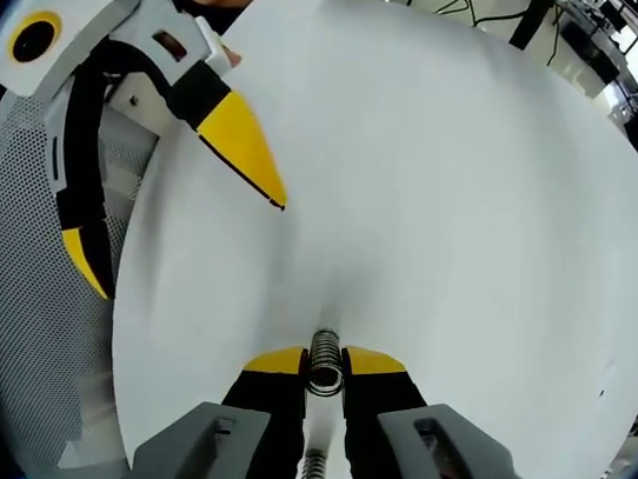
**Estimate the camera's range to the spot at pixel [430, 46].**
About 20 cm from the camera.

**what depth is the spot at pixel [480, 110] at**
I'd estimate 18 cm.

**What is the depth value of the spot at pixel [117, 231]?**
18 cm.

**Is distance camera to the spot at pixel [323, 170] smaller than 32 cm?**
yes

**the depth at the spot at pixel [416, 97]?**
Looks like 18 cm.

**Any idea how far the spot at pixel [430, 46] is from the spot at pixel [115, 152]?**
I'd say 33 cm.

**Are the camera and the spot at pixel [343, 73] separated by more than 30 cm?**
no

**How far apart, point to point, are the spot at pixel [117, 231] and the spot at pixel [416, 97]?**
About 30 cm, straight-line.

